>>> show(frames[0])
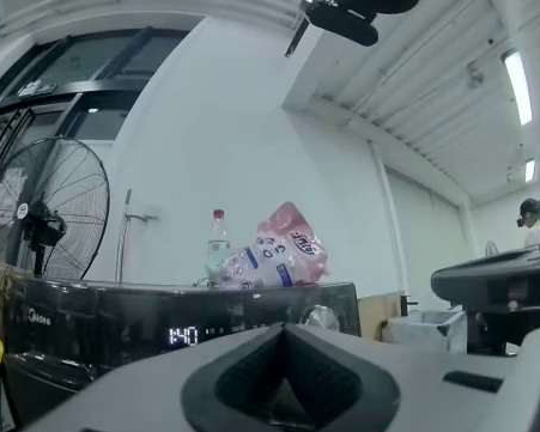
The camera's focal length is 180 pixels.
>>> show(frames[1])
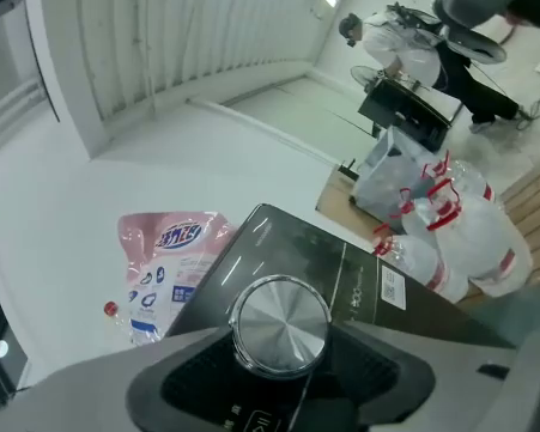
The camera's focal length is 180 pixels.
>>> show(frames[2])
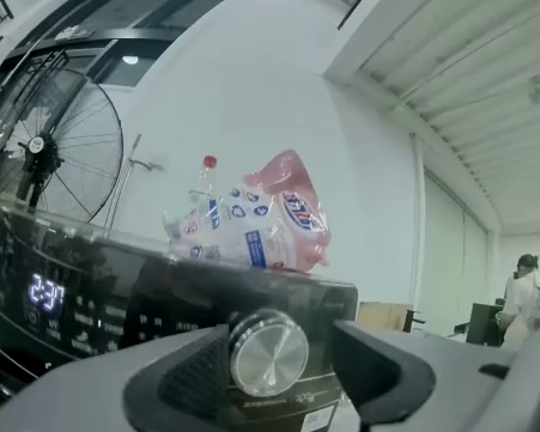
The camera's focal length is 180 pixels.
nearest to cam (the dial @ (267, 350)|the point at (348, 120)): the dial @ (267, 350)
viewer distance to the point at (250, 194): 28 cm
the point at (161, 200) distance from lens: 81 cm
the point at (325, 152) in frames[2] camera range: 113 cm
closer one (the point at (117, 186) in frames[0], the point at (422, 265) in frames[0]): the point at (117, 186) in frames[0]
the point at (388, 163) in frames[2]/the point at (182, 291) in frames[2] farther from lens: the point at (388, 163) in frames[2]
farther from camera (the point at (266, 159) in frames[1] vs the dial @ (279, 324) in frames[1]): the point at (266, 159) in frames[1]
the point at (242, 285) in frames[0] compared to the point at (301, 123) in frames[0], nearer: the point at (242, 285) in frames[0]
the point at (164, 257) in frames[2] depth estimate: 11 cm
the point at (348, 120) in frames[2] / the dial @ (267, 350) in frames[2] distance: 155 cm
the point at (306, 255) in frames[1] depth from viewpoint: 15 cm
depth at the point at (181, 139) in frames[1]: 135 cm
